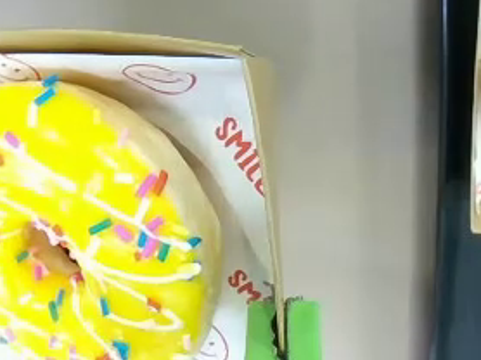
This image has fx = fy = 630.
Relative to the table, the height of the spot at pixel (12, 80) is 17.6 centimeters.
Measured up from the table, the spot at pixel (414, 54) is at 0.0 centimeters.
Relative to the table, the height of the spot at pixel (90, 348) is 18.2 centimeters.
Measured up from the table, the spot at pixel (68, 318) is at 18.1 centimeters.
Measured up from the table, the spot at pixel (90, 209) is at 18.8 centimeters.
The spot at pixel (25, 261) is 17.6 centimeters above the table.
